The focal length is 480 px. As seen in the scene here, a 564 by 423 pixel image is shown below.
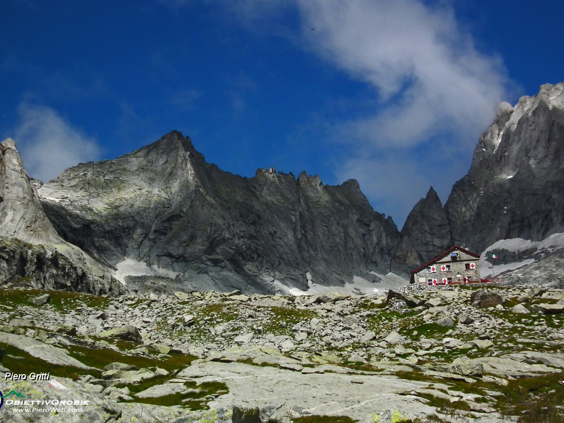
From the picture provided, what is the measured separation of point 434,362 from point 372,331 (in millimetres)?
14448

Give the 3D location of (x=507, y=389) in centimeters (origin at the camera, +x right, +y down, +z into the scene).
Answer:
(1291, 1016, 2715)

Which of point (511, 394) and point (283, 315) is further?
point (283, 315)

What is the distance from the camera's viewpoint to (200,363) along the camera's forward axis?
32.9 metres

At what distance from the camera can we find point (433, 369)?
34323 millimetres

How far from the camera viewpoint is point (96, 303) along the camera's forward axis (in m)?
70.7

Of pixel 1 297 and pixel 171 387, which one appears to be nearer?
pixel 171 387

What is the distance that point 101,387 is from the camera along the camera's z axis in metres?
24.2

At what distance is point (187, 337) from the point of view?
52480mm

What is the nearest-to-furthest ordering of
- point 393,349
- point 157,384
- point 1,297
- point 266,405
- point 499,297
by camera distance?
point 266,405 < point 157,384 < point 393,349 < point 499,297 < point 1,297

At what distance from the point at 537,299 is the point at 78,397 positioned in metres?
52.1

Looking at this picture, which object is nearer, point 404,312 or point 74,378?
point 74,378

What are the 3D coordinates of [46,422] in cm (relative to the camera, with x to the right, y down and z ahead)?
(-817, 731, 1673)

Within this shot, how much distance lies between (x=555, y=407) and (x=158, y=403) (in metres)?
17.2

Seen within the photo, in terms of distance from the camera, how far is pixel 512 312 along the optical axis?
50666 mm

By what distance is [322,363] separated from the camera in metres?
35.1

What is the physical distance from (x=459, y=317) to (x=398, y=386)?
26397 millimetres

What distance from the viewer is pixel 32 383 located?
59.7 feet

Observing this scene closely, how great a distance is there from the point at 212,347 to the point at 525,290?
44396 millimetres

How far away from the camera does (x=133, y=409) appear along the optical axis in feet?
65.0

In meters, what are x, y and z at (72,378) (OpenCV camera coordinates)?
(-11.34, 9.06, 26.12)

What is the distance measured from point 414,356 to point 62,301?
52447 mm

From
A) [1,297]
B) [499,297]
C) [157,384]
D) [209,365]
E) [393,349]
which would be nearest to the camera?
[157,384]
